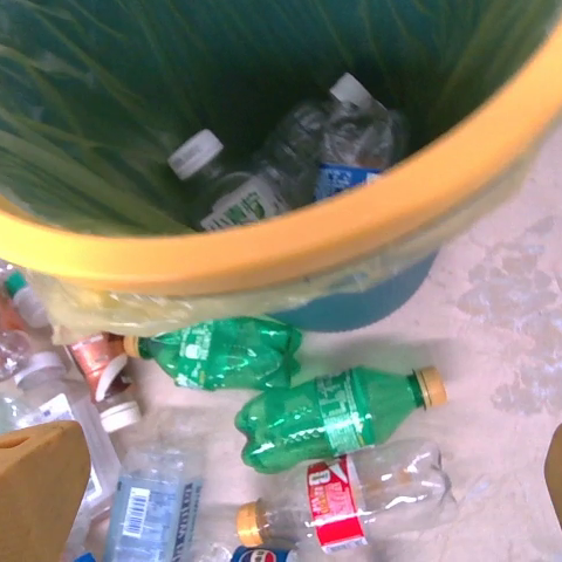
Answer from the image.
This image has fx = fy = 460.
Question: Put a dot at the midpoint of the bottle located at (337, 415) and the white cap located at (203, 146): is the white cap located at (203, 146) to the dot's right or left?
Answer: left

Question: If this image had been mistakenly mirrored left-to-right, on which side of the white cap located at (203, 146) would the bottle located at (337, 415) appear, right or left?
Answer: left

